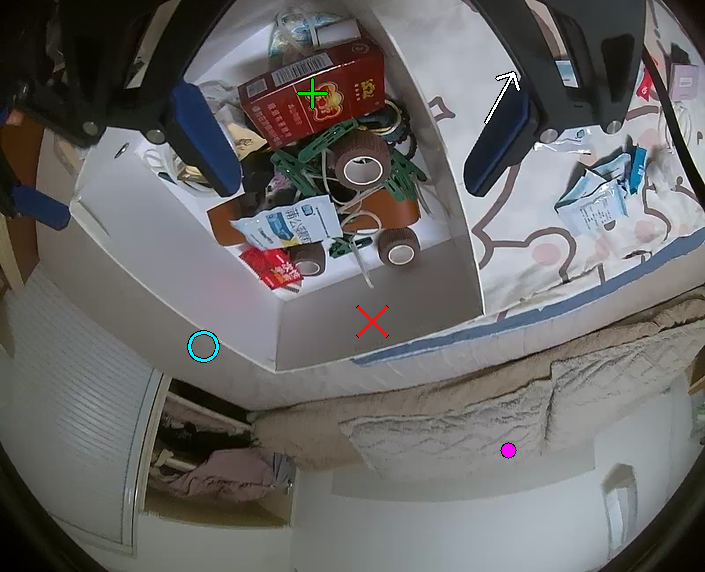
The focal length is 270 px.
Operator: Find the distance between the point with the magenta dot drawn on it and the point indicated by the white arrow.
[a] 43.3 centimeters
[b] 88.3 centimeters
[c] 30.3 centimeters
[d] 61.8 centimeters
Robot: b
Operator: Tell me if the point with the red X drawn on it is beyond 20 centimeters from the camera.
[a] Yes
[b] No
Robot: a
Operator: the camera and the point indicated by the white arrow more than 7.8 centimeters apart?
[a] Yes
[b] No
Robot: a
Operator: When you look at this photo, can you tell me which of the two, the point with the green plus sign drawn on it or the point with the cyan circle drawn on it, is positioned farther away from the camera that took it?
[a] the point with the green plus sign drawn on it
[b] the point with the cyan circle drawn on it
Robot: b
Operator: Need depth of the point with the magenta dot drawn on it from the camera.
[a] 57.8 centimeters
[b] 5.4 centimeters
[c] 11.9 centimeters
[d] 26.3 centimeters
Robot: a
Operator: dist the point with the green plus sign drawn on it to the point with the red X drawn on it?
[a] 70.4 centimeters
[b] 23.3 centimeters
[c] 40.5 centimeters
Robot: b
